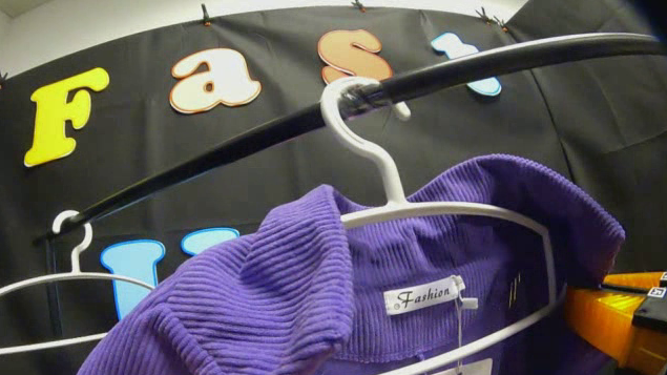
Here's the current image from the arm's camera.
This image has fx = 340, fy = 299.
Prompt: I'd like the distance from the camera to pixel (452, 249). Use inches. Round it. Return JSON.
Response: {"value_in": 8}

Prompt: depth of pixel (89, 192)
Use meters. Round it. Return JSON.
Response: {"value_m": 0.66}

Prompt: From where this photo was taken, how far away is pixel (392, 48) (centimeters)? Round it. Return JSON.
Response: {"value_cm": 93}

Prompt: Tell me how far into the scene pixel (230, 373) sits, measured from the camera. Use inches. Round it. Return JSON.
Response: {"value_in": 4}

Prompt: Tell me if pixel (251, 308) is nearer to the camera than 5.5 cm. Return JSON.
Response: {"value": false}

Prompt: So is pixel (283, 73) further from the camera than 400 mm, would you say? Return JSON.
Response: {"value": true}

